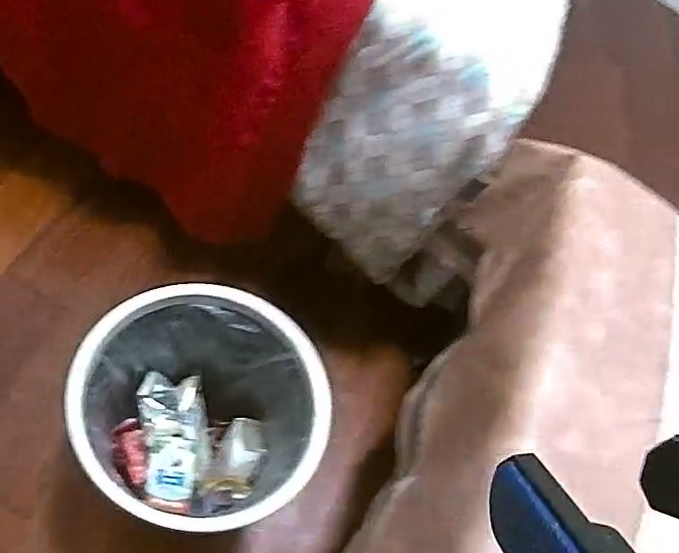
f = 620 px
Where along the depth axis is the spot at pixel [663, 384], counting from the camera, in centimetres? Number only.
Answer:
52
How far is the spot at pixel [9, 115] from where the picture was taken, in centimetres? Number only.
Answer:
99
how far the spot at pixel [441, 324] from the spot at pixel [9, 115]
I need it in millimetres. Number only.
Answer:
865
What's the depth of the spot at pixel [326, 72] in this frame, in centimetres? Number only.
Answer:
67
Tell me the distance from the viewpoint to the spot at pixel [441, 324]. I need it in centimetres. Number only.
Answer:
104
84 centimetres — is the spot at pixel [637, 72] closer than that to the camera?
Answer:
nope
